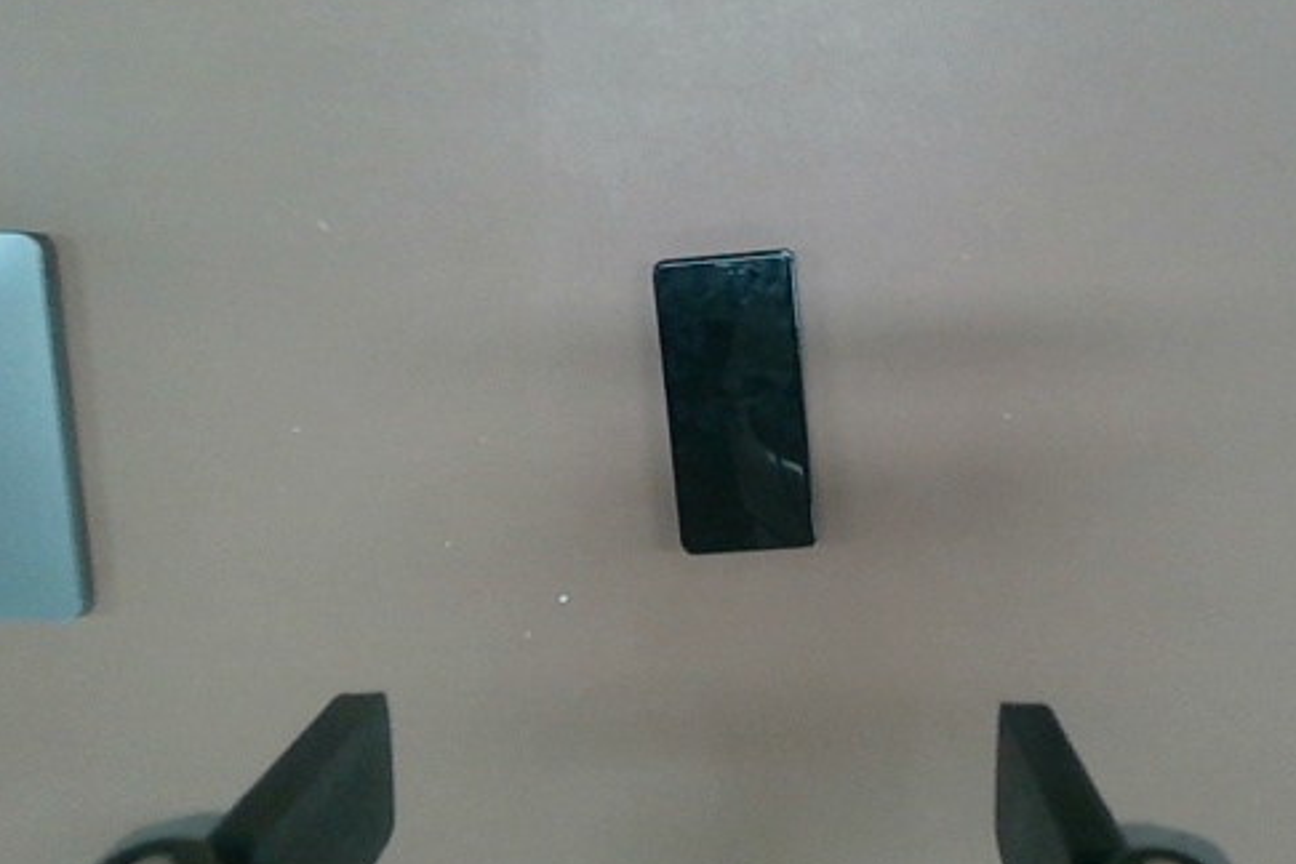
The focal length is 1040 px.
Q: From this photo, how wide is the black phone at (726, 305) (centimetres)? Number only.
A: 7.2
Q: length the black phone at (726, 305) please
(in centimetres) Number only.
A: 15.5
